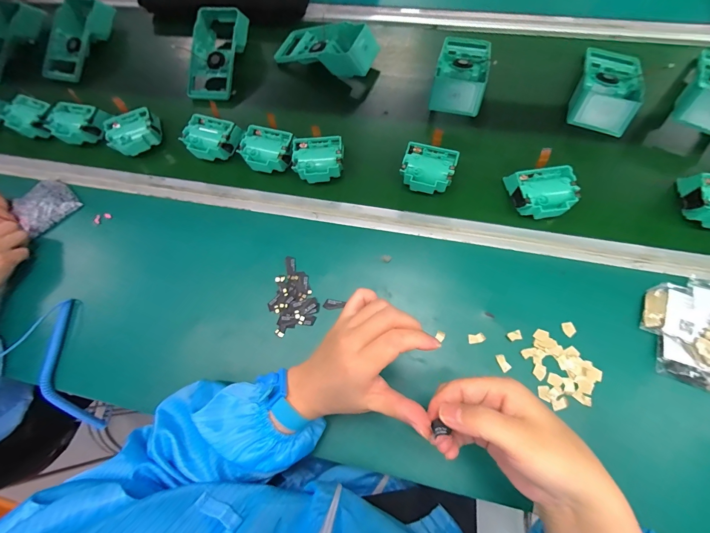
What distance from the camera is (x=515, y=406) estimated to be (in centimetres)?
24.0

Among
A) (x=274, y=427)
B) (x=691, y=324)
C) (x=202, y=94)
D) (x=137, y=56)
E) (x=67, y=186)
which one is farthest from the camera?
(x=137, y=56)

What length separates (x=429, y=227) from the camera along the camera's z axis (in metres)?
0.452

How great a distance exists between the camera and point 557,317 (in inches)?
15.75

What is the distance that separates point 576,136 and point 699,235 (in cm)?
21.3

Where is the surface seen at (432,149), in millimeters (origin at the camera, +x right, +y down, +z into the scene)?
(114, -172, 458)

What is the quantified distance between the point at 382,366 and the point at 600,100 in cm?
50.7

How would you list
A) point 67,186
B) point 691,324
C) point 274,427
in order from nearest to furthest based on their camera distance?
point 274,427
point 691,324
point 67,186

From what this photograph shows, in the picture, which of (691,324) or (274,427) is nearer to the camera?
(274,427)

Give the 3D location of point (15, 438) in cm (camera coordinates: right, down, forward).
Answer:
(-60.2, 30.5, 55.2)

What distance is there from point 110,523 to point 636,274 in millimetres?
594

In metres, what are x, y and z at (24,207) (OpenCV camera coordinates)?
(-0.517, -0.092, 0.487)

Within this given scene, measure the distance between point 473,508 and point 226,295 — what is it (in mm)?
577

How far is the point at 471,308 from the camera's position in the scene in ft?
1.343

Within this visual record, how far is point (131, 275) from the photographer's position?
538mm

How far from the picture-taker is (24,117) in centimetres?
58.4

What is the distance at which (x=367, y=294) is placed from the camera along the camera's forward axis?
306 mm

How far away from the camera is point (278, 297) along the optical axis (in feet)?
1.415

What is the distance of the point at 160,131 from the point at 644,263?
0.779 metres

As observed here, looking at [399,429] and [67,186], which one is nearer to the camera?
[399,429]

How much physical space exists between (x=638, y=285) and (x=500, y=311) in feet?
0.606

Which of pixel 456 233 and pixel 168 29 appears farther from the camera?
pixel 168 29

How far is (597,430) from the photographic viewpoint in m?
0.363
